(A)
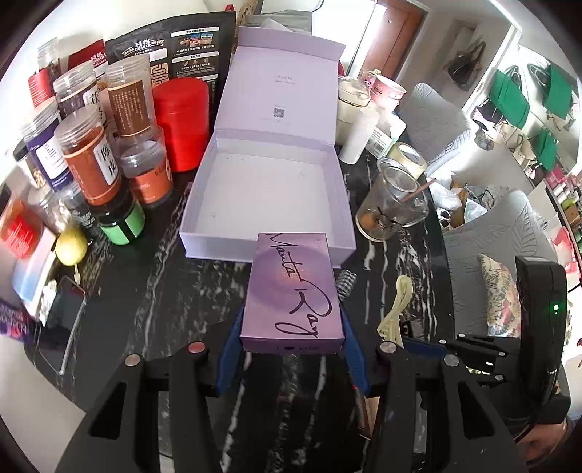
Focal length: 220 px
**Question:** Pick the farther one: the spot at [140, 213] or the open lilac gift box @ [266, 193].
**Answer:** the open lilac gift box @ [266, 193]

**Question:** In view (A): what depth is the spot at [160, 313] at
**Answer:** around 24 centimetres

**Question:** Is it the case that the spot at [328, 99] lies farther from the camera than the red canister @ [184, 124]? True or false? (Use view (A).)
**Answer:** true

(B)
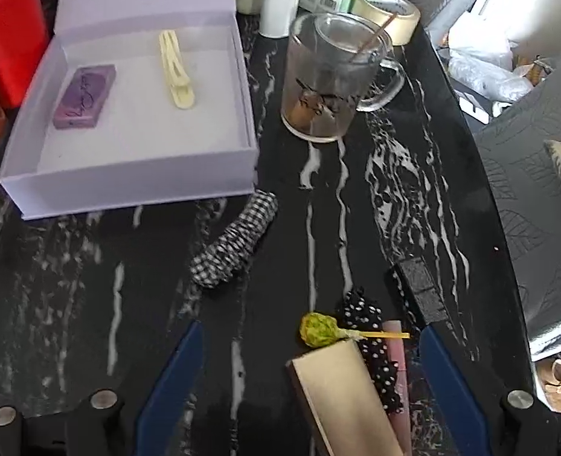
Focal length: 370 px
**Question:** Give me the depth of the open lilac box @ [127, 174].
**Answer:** around 27 centimetres

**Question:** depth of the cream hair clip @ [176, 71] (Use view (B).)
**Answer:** around 37 centimetres

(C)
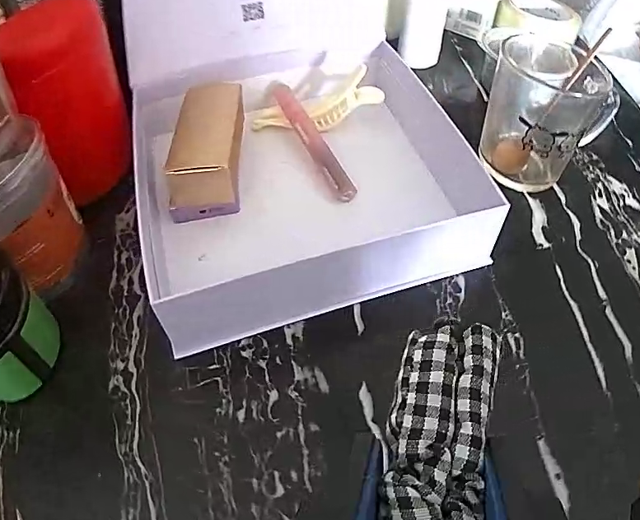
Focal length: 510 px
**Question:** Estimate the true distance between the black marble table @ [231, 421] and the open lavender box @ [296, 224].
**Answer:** around 15 centimetres

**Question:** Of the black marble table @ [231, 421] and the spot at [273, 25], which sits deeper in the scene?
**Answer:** the spot at [273, 25]

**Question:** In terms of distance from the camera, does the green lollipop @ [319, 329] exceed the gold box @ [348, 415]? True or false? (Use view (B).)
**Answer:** true

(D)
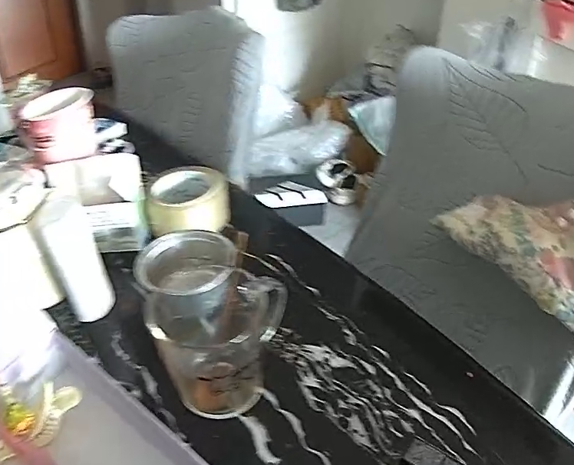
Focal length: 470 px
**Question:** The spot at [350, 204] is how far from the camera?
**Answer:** around 188 centimetres

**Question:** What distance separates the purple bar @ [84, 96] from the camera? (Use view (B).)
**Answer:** around 34 centimetres

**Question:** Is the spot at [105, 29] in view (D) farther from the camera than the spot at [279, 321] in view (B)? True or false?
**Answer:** true

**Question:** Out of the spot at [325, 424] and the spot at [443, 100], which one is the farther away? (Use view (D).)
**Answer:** the spot at [443, 100]

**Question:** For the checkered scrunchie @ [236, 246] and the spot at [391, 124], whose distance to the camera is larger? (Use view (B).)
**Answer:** the spot at [391, 124]

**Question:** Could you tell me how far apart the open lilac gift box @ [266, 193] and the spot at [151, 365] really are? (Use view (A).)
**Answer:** around 33 centimetres

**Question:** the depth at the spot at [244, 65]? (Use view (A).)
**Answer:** around 33 centimetres

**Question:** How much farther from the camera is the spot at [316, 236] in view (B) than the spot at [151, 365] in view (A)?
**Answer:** 25 centimetres

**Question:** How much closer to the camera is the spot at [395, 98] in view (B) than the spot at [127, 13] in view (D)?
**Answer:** 250 centimetres

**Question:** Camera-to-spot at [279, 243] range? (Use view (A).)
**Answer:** around 15 centimetres

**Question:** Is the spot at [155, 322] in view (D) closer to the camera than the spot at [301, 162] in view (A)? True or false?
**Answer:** true

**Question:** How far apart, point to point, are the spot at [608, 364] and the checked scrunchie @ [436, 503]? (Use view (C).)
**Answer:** around 26 centimetres

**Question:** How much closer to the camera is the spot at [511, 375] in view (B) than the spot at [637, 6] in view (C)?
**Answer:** 146 centimetres

